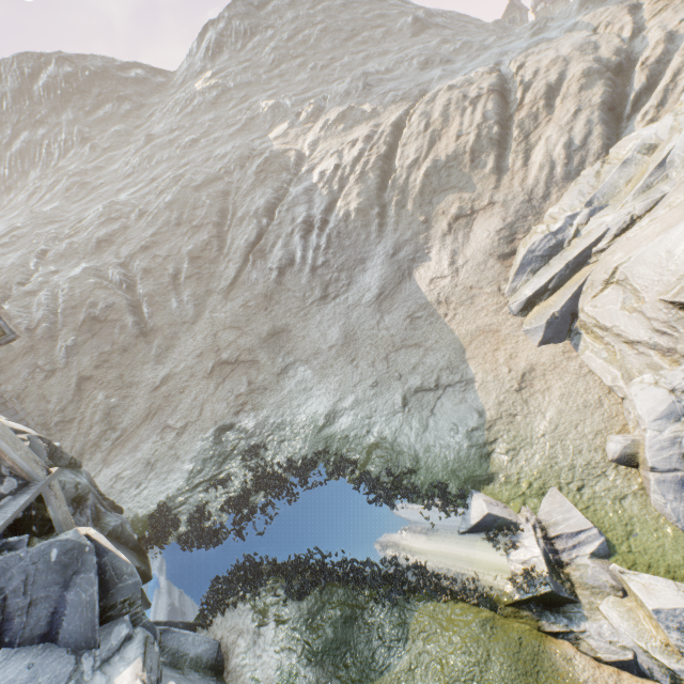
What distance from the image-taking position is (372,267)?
24000 millimetres

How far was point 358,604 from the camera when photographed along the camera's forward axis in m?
9.73

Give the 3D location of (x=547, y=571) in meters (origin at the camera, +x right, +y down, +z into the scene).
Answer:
(5.21, 5.81, 8.66)

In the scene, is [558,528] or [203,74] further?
[203,74]

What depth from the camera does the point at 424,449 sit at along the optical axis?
13.6 meters

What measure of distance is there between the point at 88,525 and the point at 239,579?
551 cm

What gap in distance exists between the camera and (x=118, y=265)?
3234 centimetres

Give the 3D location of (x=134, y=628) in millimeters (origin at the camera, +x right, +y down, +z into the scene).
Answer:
(-4915, 6785, 8086)

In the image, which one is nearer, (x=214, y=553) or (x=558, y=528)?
(x=558, y=528)

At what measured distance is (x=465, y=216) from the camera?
75.3 feet

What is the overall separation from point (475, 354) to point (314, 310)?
442 inches

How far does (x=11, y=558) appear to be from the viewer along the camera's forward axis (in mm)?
7109

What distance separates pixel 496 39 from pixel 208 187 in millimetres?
46429

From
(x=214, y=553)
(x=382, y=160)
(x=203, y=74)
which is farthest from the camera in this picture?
(x=203, y=74)

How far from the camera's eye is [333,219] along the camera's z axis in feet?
90.8

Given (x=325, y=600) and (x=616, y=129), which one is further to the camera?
(x=616, y=129)

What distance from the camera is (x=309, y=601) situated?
987cm

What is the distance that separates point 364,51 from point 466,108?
158ft

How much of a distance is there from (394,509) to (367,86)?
52312 millimetres

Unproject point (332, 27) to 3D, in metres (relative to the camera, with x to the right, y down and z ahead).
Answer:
(-1.91, -66.26, 72.00)

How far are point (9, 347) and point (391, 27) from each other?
89981 mm

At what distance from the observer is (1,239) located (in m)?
43.1

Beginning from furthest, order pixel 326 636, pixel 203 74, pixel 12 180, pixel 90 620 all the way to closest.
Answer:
pixel 203 74 → pixel 12 180 → pixel 326 636 → pixel 90 620
